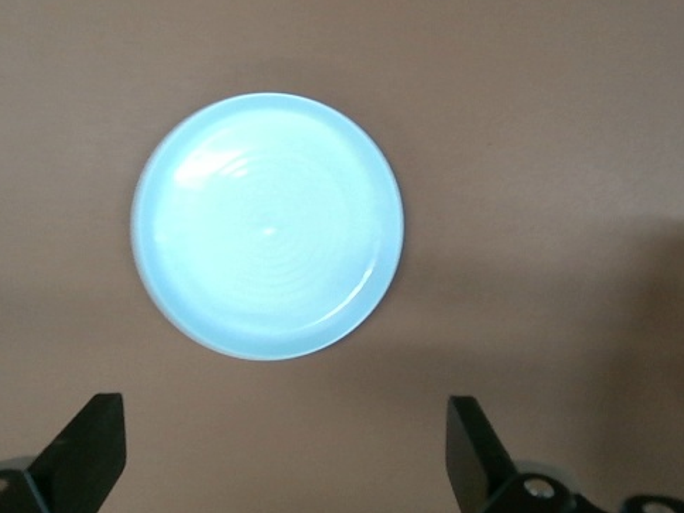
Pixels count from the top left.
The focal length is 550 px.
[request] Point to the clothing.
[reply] No clothing in view
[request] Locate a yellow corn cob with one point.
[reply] Not visible
